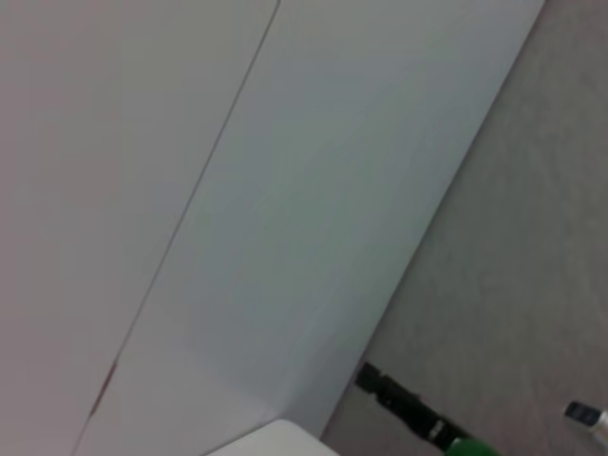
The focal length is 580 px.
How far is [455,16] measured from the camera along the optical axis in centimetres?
71.4

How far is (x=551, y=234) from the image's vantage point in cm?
104.7

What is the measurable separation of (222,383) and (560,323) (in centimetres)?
67.8

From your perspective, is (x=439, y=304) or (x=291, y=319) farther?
(x=439, y=304)

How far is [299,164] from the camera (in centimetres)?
55.2

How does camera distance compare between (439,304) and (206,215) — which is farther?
(439,304)

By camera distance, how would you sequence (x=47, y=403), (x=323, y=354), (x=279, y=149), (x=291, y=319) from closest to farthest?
(x=47, y=403) → (x=279, y=149) → (x=291, y=319) → (x=323, y=354)

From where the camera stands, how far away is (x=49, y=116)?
0.302 meters

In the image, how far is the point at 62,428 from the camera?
1.413 feet

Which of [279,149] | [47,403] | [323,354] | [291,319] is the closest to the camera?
[47,403]

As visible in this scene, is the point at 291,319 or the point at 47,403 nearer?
the point at 47,403

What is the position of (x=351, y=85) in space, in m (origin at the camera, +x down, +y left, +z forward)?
(-0.142, -0.053, 0.566)

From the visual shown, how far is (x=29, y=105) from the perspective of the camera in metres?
0.291

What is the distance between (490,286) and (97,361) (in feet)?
2.736

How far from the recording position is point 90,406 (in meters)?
0.448

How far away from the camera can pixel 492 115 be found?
3.592 feet

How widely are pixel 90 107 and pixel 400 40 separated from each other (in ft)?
1.278

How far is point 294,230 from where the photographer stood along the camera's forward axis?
610 mm

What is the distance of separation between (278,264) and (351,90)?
0.195 metres

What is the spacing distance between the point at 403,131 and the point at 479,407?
1.999 feet

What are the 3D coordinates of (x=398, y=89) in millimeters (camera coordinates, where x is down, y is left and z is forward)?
(-163, -116, 670)

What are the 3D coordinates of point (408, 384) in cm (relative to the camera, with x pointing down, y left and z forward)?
(30.5, -22.1, 115.3)

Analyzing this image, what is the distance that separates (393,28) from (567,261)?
0.645 m
